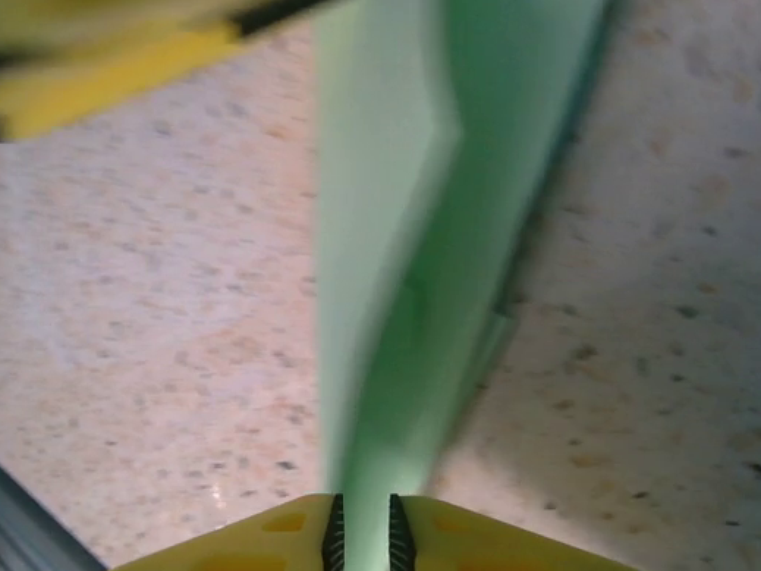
1. Shift needed to aim at the green paper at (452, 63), excluding any forward motion? A rough figure will do.
1 cm right, 7 cm up.
2. Robot self-check: advance 7 cm in gripper direction; still short of the green paper? Yes or no?
No.
